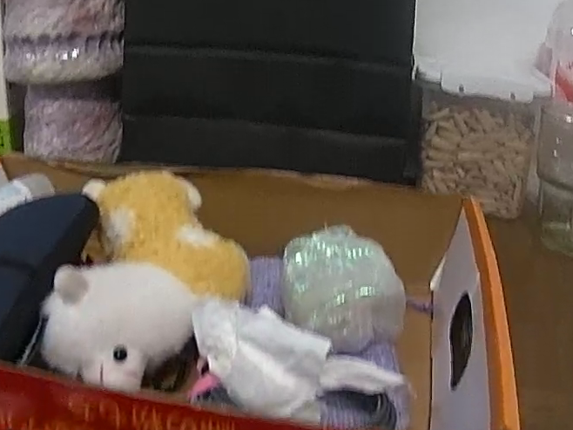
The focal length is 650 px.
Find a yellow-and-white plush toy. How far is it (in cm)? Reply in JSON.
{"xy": [149, 220], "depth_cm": 33.2}
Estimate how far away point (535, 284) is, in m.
0.430
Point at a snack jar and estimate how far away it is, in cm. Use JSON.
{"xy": [477, 121], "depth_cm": 49.8}
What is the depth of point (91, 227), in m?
0.326
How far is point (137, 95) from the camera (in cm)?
55.9
